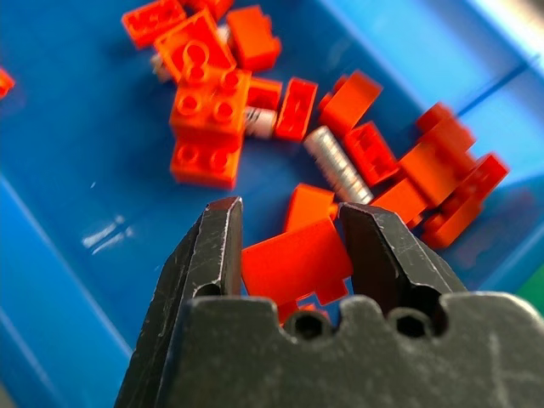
A grasp on the orange plastic block at 342,110 requires a jaw opening of about 21 mm.
The orange plastic block at 342,110 has a depth from the camera of 185 mm.
The estimated depth of the battery at 341,173 from the camera is 180 mm.
